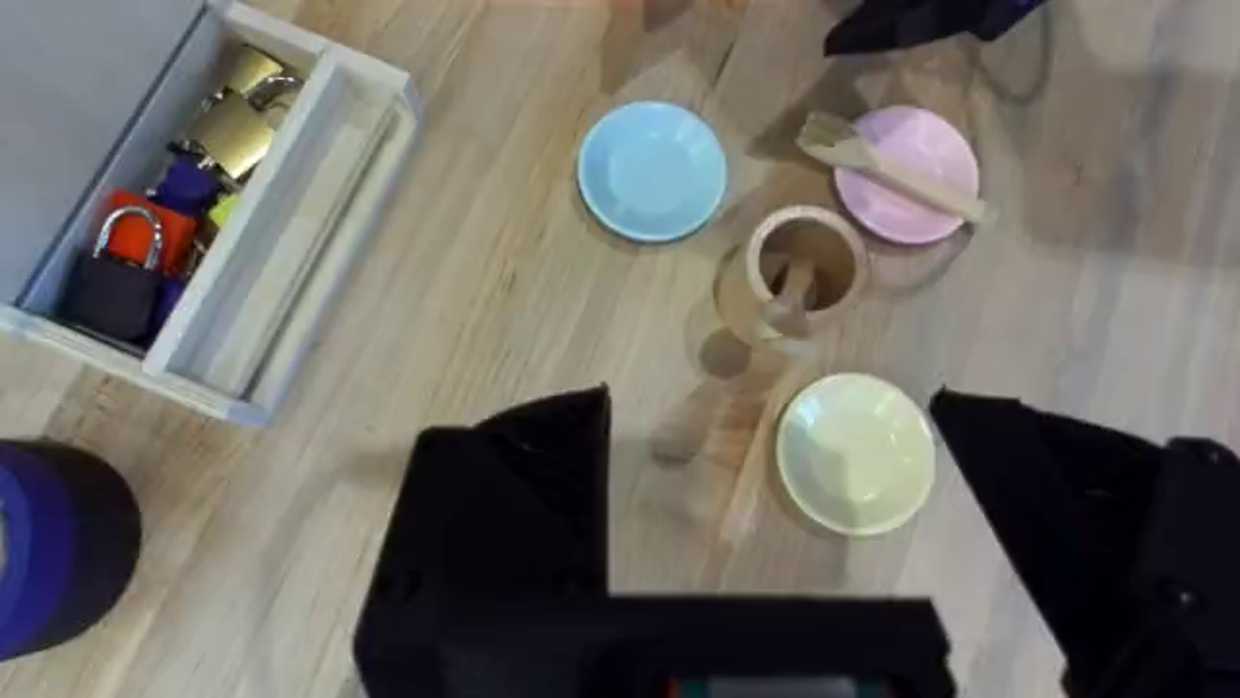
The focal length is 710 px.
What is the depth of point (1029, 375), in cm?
37.4
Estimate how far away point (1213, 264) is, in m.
0.39
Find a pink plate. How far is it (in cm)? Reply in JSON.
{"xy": [911, 134], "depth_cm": 38.8}
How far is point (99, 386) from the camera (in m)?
0.34
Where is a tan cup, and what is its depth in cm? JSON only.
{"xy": [806, 233], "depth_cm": 33.1}
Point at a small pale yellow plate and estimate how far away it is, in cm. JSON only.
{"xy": [855, 439], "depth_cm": 35.6}
